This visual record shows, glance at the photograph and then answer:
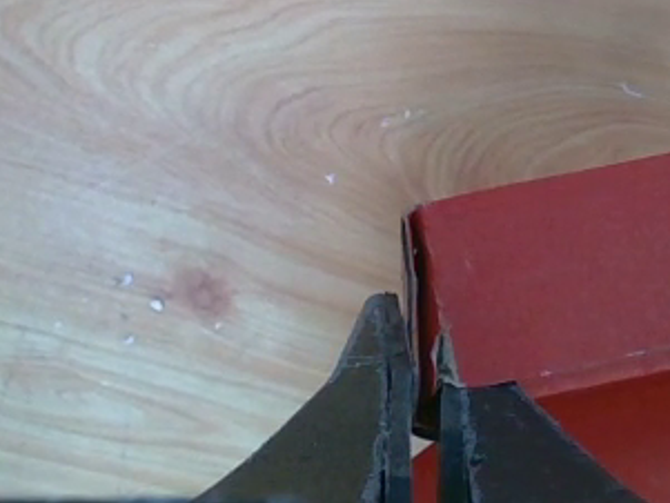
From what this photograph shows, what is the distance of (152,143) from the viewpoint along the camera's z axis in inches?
9.95

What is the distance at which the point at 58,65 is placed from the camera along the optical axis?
0.821 ft

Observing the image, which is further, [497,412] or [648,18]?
[648,18]

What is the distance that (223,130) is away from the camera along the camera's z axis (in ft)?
0.829

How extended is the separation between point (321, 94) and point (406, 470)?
178 millimetres

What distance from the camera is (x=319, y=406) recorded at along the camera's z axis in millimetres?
103

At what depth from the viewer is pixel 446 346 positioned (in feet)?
0.354

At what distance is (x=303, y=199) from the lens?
0.255 meters

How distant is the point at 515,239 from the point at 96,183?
0.166 m

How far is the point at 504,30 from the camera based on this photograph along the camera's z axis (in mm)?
251

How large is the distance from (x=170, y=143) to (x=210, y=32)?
30 millimetres

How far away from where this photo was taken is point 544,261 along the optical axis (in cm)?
10.9

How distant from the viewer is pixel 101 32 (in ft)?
0.818

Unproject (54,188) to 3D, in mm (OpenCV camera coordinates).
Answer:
(-71, -17, 253)

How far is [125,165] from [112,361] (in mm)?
51

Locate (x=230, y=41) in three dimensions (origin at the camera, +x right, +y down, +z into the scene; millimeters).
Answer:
(-26, -54, 250)

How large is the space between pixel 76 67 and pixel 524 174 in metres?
0.119

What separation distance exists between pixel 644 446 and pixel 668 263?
0.081 metres

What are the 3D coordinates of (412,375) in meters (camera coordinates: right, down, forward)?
(0.009, 0.015, 0.114)
